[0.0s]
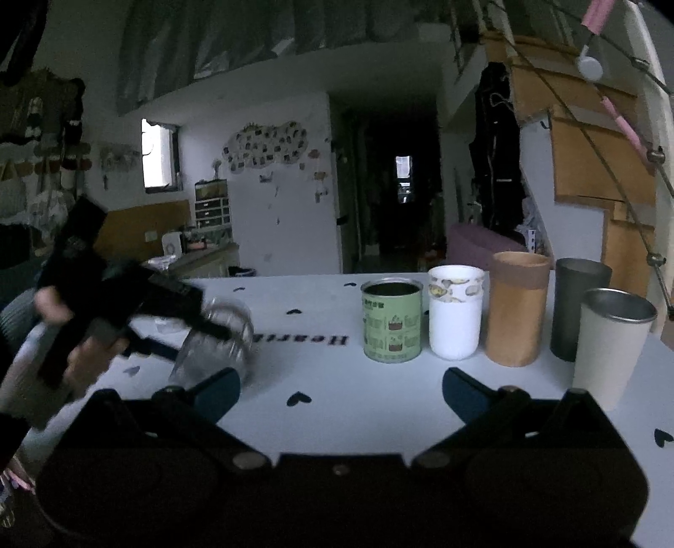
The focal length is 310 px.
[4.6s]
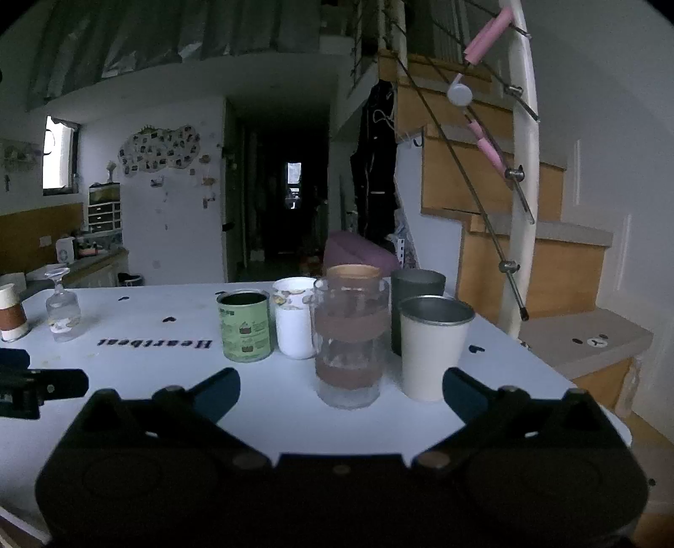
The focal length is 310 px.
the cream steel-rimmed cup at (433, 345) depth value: 29.0 cm
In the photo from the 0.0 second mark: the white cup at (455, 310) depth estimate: 30.6 cm
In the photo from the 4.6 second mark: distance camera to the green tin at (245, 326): 37.5 cm
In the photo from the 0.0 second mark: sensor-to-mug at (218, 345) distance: 24.1 cm
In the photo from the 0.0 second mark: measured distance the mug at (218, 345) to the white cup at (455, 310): 22.7 cm
